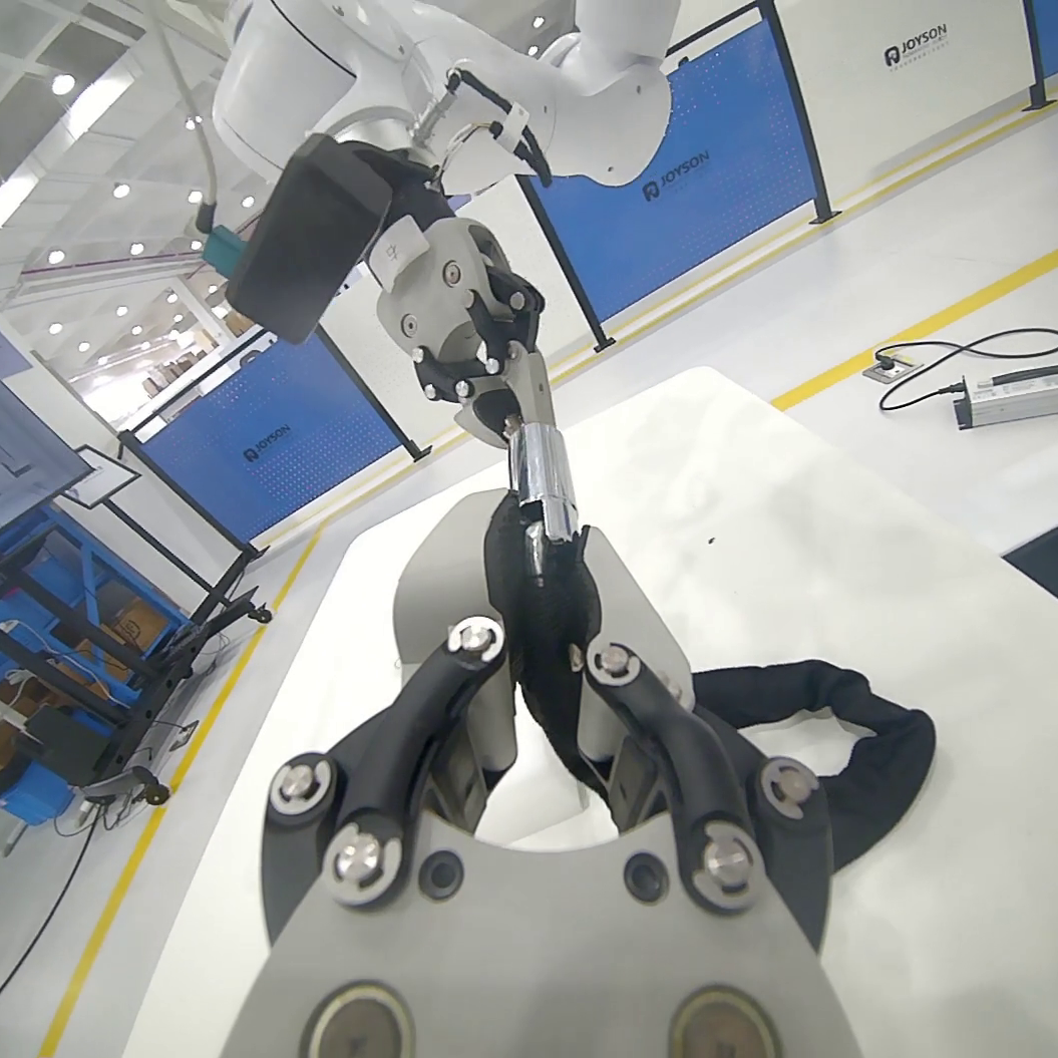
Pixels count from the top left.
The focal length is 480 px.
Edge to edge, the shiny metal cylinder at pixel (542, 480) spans 1.6 cm.
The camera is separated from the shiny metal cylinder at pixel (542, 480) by 12.5 cm.
